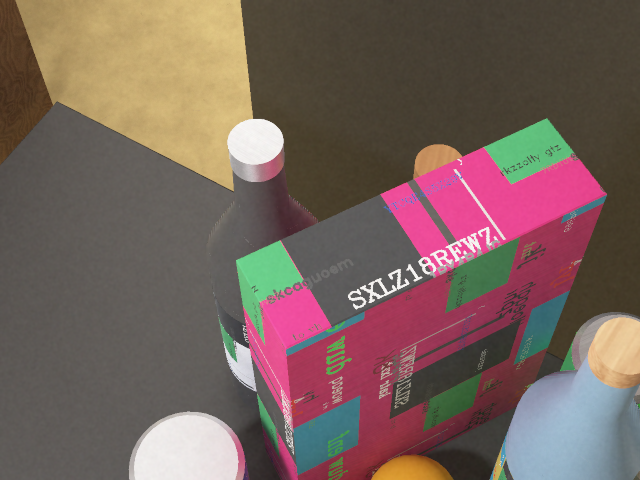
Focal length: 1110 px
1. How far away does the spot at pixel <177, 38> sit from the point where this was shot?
197.5 cm.
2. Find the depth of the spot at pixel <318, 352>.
57.1 cm.
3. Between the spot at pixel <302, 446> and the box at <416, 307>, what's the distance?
13.9 cm.
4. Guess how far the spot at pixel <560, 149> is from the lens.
60.5 cm.
